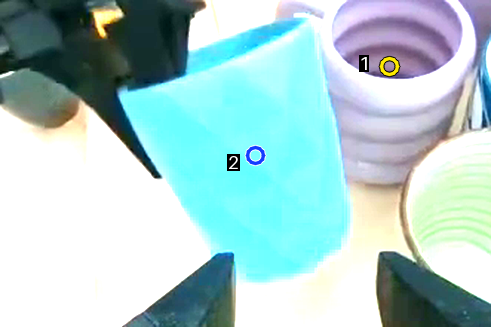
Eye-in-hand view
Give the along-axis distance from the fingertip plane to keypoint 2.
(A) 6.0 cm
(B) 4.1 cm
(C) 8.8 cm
(C)
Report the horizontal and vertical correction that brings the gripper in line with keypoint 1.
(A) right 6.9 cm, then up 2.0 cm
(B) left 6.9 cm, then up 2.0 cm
(A)
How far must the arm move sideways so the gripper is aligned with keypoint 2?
Left 1.5 cm
